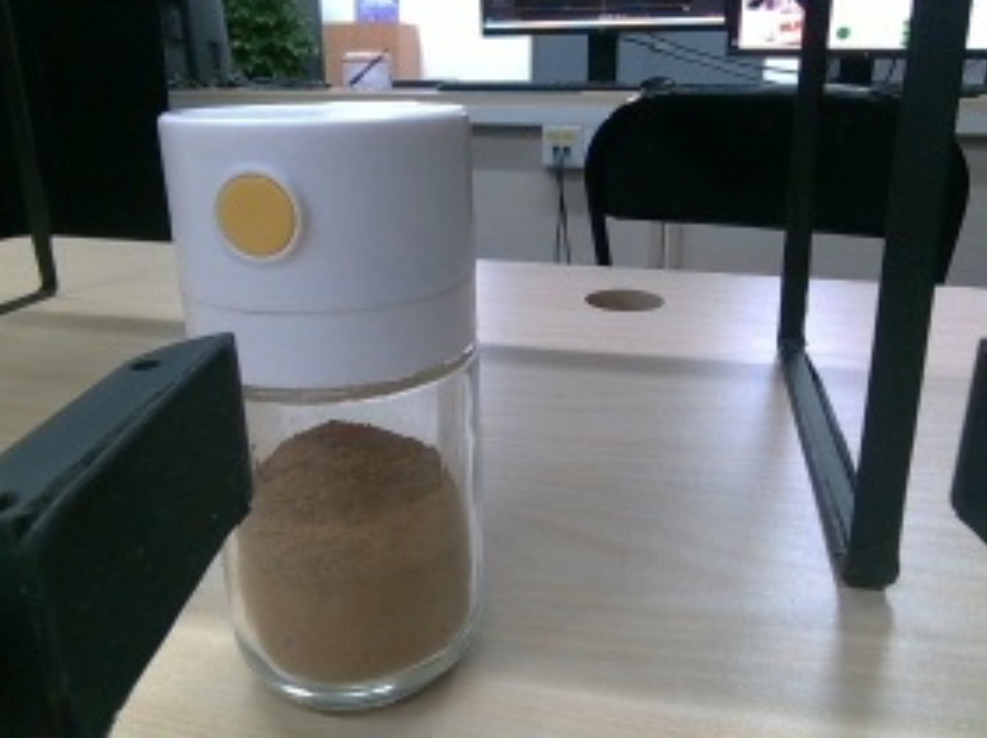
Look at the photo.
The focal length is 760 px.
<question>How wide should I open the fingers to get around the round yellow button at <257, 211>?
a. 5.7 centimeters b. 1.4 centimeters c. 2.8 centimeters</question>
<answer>b.</answer>
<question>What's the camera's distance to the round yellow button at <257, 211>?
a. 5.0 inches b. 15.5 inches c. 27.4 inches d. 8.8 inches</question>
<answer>a.</answer>
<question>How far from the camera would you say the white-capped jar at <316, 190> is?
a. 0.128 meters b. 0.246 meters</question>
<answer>a.</answer>
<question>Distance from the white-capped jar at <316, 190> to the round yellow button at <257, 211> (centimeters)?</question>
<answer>1.1 centimeters.</answer>
